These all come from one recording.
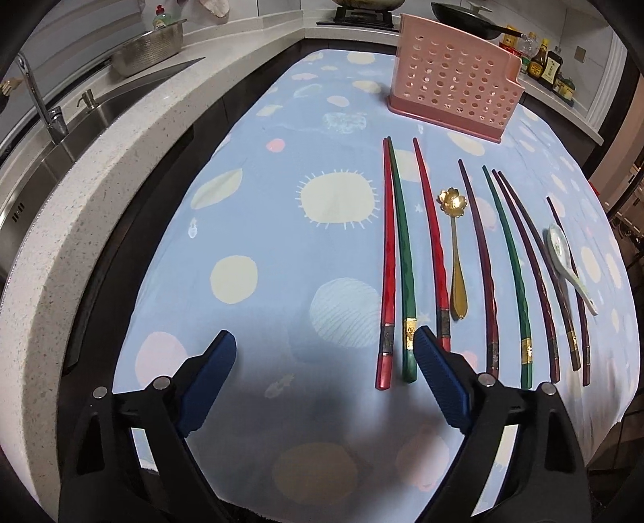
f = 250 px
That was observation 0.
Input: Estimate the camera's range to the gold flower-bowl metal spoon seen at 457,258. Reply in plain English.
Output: It's about 17 centimeters away.
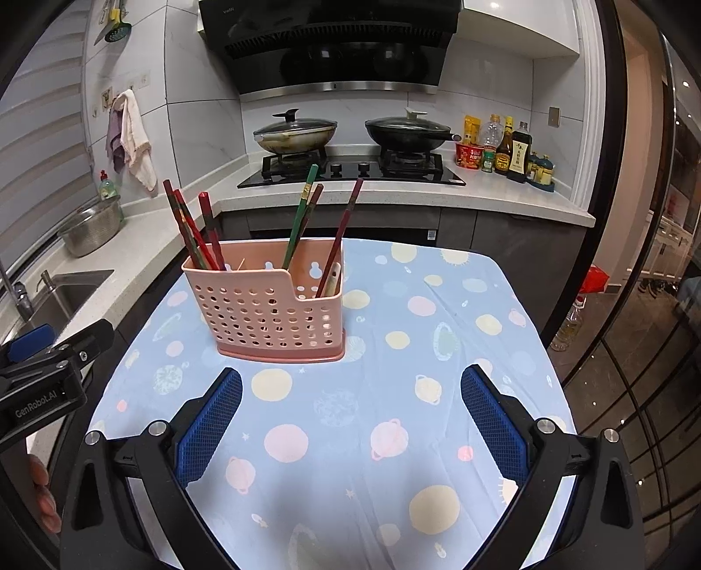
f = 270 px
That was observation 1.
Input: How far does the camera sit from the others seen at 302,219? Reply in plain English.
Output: Close to 28 centimeters.
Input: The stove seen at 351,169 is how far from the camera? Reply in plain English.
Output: It's roughly 88 centimeters from the lens.
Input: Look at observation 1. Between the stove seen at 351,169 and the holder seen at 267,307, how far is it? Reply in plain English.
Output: Around 75 centimeters, point to point.
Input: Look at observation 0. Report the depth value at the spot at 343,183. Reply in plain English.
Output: It's roughly 20 centimeters from the lens.
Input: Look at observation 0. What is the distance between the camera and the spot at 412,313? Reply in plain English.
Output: The depth is 15 centimeters.
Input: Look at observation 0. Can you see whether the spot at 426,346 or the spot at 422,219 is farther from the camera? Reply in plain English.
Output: The spot at 422,219 is further away.
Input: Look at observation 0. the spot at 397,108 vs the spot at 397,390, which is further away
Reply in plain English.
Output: The spot at 397,108 sits farther back.
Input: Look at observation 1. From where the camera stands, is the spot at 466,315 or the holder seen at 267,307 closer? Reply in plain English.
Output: That's the holder seen at 267,307.
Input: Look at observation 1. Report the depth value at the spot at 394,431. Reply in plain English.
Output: That's 27 centimeters.
